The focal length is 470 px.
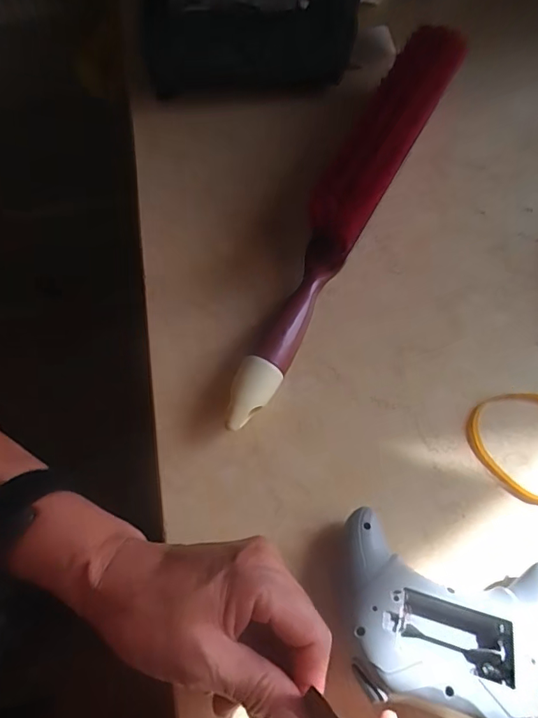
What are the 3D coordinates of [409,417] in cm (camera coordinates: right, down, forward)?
(10.3, 4.3, 34.3)

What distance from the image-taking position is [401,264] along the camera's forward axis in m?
0.389

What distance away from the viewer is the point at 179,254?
0.394m

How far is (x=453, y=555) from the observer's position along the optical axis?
30.7 cm

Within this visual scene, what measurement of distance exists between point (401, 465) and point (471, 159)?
0.285 m

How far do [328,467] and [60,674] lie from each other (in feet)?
1.271

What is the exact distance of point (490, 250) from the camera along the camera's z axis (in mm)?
389

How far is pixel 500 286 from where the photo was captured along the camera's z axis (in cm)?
37.8

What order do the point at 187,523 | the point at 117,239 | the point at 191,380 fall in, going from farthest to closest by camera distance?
the point at 117,239
the point at 191,380
the point at 187,523

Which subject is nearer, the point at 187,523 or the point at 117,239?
the point at 187,523

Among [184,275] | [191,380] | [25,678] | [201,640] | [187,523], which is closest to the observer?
[201,640]

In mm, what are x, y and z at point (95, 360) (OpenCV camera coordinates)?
(-432, 4, 1172)

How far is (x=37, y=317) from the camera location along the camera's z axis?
3.578 feet

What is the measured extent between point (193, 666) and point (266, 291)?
10.15 inches

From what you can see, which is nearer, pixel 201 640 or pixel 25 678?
pixel 201 640

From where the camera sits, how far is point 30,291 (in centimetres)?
104.2

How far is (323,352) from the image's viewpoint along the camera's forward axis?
360 mm

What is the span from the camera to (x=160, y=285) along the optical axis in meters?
0.386

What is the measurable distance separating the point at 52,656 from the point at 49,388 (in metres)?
0.802

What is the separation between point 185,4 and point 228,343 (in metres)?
0.328

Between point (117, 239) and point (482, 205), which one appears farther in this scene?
point (117, 239)

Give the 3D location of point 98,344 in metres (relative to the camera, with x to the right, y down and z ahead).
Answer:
(-0.419, -0.035, 1.155)

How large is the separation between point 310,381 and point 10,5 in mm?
683
